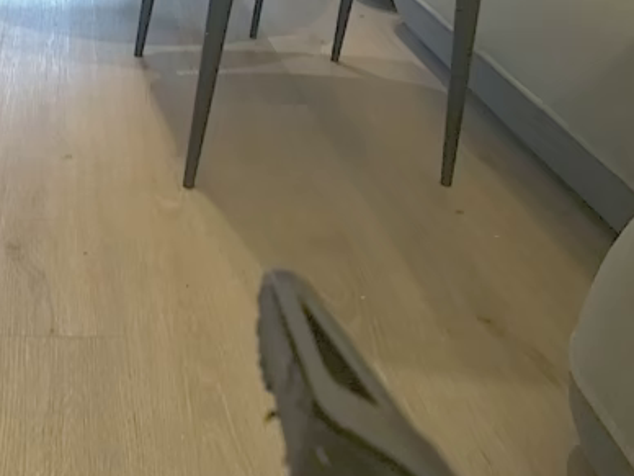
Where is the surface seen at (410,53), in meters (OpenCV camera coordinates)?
(0.183, -0.378, 1.691)

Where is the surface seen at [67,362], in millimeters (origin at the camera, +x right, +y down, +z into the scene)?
(-254, 129, 796)

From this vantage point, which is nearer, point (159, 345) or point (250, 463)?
point (250, 463)

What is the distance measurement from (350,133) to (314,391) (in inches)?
50.36

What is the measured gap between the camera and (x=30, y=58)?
55.21 inches

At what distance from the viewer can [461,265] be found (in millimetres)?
1080

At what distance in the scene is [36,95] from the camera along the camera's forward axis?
50.47 inches

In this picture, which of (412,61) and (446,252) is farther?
(412,61)

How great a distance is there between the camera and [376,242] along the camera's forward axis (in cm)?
108.9

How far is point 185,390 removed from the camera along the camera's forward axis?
0.803 metres

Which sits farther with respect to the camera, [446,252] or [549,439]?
[446,252]

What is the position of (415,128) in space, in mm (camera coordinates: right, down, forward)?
(157, -185, 1400)

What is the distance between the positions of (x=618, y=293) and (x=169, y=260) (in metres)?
0.490

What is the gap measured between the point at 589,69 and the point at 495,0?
283 millimetres

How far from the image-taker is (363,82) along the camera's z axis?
1.537 meters

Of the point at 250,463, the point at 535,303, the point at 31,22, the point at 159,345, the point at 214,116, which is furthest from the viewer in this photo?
the point at 31,22

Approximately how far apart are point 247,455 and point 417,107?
0.872 m

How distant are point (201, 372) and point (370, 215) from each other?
40.4 centimetres

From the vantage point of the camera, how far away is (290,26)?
5.655 feet

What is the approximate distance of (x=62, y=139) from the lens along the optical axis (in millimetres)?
1174

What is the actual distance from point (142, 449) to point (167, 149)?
582 millimetres

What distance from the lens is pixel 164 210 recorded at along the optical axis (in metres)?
1.063

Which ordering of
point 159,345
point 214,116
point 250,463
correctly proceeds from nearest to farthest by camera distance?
point 250,463 → point 159,345 → point 214,116
